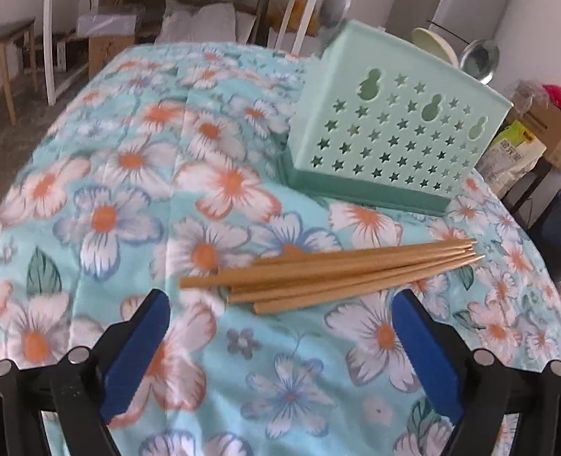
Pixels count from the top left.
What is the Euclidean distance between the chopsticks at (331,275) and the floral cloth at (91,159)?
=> approx. 177 mm
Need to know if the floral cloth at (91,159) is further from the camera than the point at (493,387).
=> yes
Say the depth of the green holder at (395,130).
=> approx. 208 mm
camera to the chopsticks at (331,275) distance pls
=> approx. 177 mm
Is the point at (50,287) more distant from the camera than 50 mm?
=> yes
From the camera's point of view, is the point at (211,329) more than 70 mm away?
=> yes
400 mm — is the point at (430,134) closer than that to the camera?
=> yes
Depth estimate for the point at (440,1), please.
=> approx. 1305 mm
